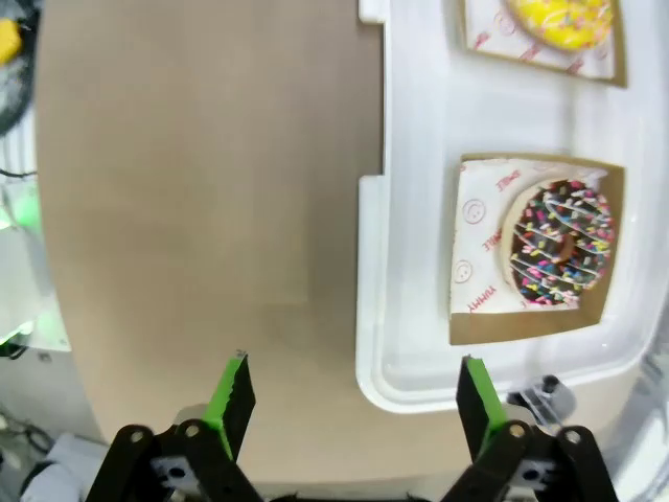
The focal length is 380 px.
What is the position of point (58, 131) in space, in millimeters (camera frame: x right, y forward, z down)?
(-216, 225, -101)

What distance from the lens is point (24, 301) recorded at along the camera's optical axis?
0.36 meters

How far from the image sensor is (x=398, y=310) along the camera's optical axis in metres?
0.28

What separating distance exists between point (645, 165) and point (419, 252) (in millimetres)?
232

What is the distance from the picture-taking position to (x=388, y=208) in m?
0.23

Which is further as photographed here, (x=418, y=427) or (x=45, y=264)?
(x=45, y=264)

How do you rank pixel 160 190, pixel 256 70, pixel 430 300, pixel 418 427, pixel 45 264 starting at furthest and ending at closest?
pixel 45 264, pixel 418 427, pixel 430 300, pixel 160 190, pixel 256 70

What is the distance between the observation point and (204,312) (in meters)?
0.28

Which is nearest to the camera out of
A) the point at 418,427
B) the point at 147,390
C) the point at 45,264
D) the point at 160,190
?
the point at 160,190

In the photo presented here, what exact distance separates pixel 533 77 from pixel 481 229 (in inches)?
4.78

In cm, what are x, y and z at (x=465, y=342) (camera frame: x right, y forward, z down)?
(9.6, 26.3, 6.0)

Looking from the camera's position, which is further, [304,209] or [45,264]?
[45,264]

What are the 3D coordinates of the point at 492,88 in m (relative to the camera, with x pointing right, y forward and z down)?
(0.109, 0.227, -0.120)

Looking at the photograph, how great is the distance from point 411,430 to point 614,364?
8.62 inches

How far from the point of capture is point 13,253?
0.34 metres

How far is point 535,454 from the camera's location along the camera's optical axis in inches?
3.20

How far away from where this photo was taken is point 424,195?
25.0 centimetres

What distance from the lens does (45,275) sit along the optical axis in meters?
0.40

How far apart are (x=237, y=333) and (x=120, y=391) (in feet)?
0.47

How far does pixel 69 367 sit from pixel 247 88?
1702 mm

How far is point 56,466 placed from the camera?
122.0cm

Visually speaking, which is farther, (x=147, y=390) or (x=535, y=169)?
(x=147, y=390)

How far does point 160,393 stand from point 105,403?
7.1 cm
